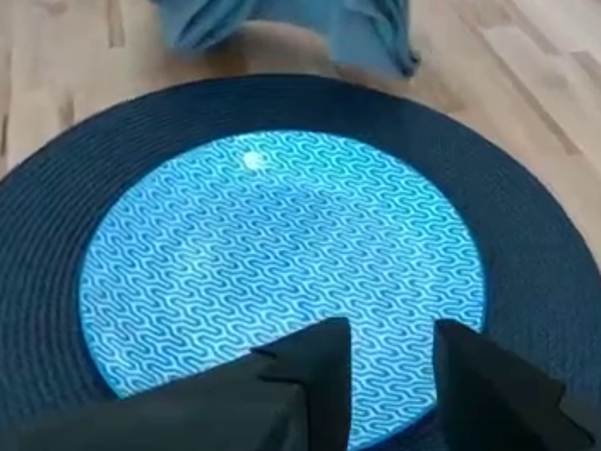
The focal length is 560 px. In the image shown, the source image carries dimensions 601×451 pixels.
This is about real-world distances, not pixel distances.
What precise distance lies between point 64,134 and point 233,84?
5.00 inches

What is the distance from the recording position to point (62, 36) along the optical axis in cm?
48.3

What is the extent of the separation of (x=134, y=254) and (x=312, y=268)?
0.097 m

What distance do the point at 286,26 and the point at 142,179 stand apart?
0.771ft

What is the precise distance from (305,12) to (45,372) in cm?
32.5

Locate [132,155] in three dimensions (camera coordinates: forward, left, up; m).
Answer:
(0.384, 0.111, 0.047)

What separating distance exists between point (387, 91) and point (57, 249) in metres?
0.269

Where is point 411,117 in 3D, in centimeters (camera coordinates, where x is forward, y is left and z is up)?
(41.9, -8.5, 8.1)

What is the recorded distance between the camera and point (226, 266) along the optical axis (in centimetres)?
31.0

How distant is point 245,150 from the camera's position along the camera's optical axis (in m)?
0.363

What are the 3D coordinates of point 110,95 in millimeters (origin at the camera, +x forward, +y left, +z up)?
(434, 142, 97)

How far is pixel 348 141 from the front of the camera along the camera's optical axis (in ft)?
1.207

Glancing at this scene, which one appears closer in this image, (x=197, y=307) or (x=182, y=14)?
(x=197, y=307)

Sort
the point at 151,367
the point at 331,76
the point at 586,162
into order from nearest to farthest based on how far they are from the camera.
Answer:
the point at 151,367, the point at 586,162, the point at 331,76

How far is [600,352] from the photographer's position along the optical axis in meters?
0.292

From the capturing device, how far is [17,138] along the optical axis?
40.1 centimetres

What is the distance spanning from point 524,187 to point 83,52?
0.362m

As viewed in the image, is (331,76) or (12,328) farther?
(331,76)

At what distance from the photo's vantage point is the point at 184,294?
296 millimetres

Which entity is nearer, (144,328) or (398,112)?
(144,328)

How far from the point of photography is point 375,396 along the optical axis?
257 mm

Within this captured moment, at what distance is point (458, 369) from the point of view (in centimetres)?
8.6

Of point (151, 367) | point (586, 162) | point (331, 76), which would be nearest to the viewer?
point (151, 367)
